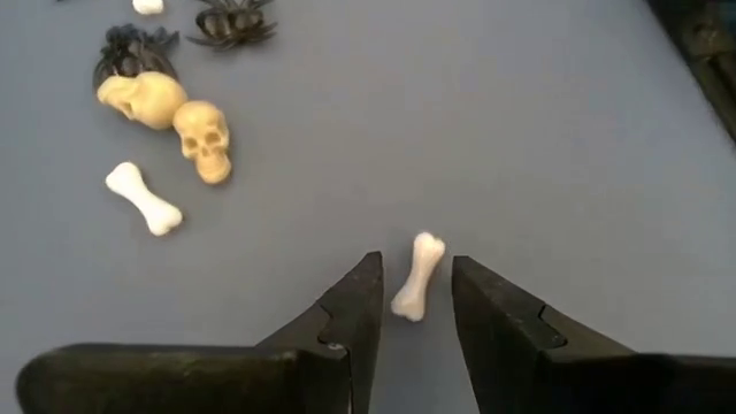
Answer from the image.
<question>If I'm looking through this camera, how far away is the spot at x=158, y=324?
[1] 0.100 metres
[2] 0.068 metres</question>
<answer>[1] 0.100 metres</answer>
<question>Work out how far the spot at x=158, y=324 is from the spot at x=324, y=223.
[1] 0.009 metres
[2] 0.053 metres
[3] 0.017 metres
[4] 0.030 metres</question>
<answer>[2] 0.053 metres</answer>
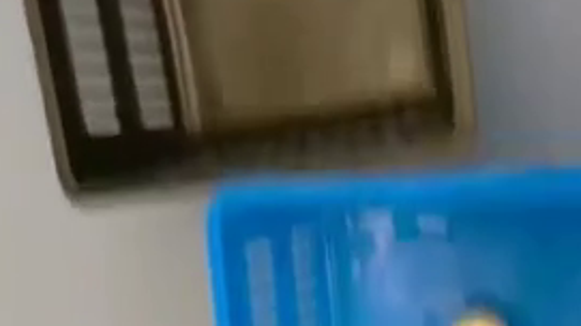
<question>If I'm looking through this camera, how far away is the spot at x=393, y=187?
[1] 0.242 metres
[2] 0.157 metres</question>
<answer>[2] 0.157 metres</answer>
<question>Work out how far the spot at x=526, y=194 is from the spot at x=189, y=282.
[1] 0.135 metres
[2] 0.084 metres</question>
<answer>[1] 0.135 metres</answer>
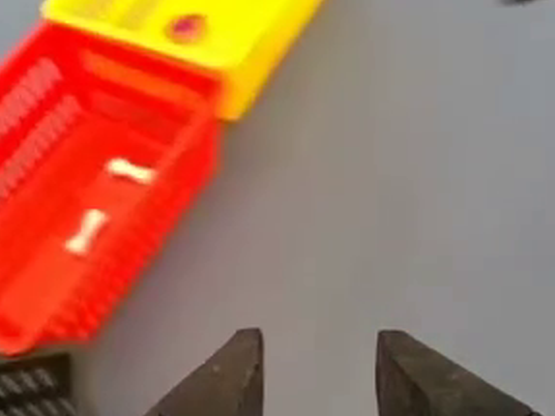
<question>If I'm looking through this camera, how far away is the spot at x=55, y=60?
[1] 0.330 metres
[2] 0.170 metres
[3] 0.087 metres
[4] 0.641 metres</question>
<answer>[1] 0.330 metres</answer>
<question>Work out how far the spot at x=269, y=366 is from the spot at x=28, y=235.
[1] 0.055 metres
[2] 0.144 metres
[3] 0.089 metres
[4] 0.232 metres</question>
<answer>[2] 0.144 metres</answer>
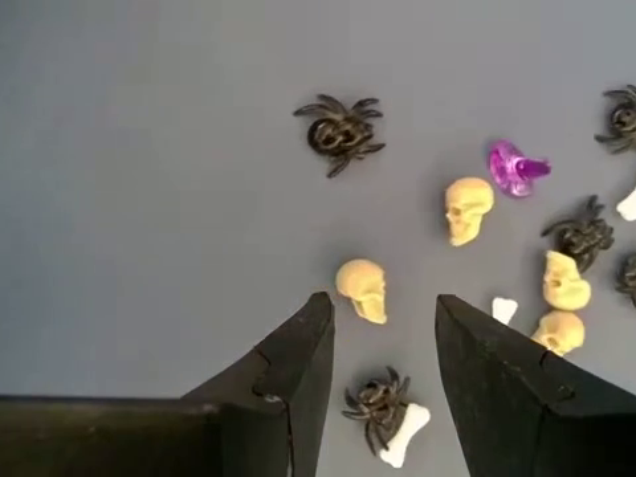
<question>If I'm looking through this camera, how far away is the spot at x=339, y=212?
[1] 0.034 metres
[2] 0.056 metres
[3] 0.152 metres
[4] 0.093 metres</question>
<answer>[3] 0.152 metres</answer>
<question>Work out how far the spot at x=366, y=190 is from the spot at x=290, y=122.
[1] 0.035 metres
[2] 0.023 metres</question>
<answer>[1] 0.035 metres</answer>
